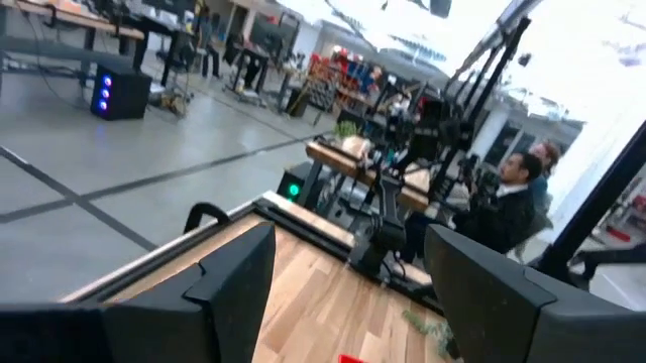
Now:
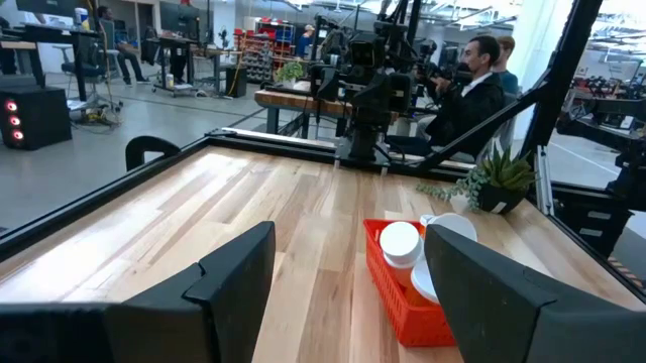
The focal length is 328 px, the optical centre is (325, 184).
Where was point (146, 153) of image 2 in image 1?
[203, 215]
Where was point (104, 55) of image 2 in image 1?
[193, 54]
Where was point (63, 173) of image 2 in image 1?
[126, 150]
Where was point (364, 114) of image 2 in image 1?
[381, 236]
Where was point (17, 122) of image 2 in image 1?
[107, 95]
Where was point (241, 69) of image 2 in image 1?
[306, 93]
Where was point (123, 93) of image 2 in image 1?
[197, 84]
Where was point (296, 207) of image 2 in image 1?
[299, 307]
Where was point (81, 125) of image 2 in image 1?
[154, 108]
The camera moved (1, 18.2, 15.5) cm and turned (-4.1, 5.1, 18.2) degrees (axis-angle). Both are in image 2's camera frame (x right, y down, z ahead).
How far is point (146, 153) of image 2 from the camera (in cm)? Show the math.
In image 1: (203, 215)
Lens distortion: small
Corrected for the turn = (203, 215) rotated by (4.1, -5.1, -18.2) degrees = (183, 235)
Shift in y = 235 - 153 = 82 px
Pixels from centre = 235 - 184 = 51 px
Depth = (focal length × move down - pixels from centre × move ahead) / shift = (328 × 18.2 - 51 × 15.5) / 82 = (5969.6 - 790.5) / 82 = 5179.1 / 82 = 63.2 cm
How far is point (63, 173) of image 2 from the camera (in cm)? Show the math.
In image 1: (126, 150)
Lens distortion: small
Corrected for the turn = (126, 150) rotated by (4.1, -5.1, -18.2) degrees = (79, 197)
Shift in y = 197 - 173 = 24 px
Pixels from centre = 197 - 184 = 13 px
Depth = (focal length × move down - pixels from centre × move ahead) / shift = (328 × 18.2 - 13 × 15.5) / 24 = (5969.6 - 201.5) / 24 = 5768.1 / 24 = 240.3 cm
